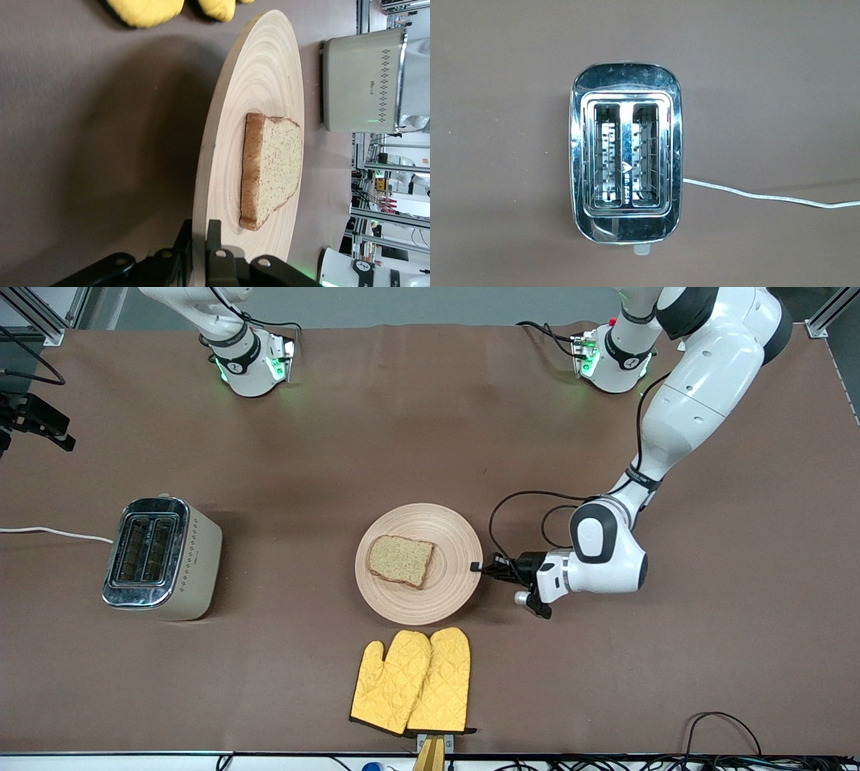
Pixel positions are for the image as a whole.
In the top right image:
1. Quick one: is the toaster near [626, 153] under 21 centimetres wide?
yes
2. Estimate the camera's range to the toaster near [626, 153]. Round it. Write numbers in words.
forty-five centimetres
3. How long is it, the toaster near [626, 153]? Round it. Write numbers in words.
twenty-four centimetres
